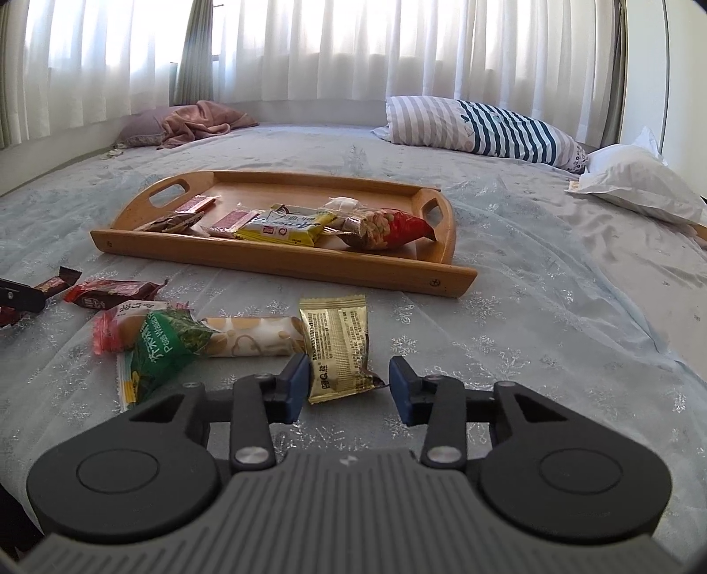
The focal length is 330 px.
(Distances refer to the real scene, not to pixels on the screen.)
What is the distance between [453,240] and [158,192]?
38.1 cm

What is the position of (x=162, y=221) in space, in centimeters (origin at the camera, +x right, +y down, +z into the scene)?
(-19.5, -6.3, 29.9)

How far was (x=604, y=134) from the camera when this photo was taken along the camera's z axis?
1297 millimetres

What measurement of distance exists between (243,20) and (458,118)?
1294 mm

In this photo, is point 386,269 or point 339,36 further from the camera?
point 339,36

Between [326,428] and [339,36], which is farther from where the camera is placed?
[339,36]

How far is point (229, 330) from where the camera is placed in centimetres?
17.9

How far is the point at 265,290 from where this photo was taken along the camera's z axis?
9.61 inches

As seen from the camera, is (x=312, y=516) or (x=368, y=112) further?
(x=368, y=112)

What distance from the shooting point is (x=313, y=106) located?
156.9cm

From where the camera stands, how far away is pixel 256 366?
175mm

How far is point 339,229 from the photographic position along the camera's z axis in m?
0.287

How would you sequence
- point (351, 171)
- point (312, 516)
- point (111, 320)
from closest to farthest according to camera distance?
point (312, 516)
point (111, 320)
point (351, 171)

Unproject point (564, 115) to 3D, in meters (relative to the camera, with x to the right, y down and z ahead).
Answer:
(1.143, -0.895, 1.325)

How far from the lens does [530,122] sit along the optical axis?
1.187 meters

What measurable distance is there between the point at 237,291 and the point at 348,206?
0.524 feet

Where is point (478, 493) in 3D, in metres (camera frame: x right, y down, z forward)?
(0.022, 0.037, 0.046)

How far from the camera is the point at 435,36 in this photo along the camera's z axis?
1.264 m

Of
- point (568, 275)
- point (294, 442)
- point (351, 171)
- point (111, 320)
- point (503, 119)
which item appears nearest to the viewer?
point (294, 442)

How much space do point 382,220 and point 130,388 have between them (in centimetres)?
22.2

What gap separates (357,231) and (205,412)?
0.207 meters

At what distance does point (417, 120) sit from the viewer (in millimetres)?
1085

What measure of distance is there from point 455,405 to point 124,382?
6.59 inches
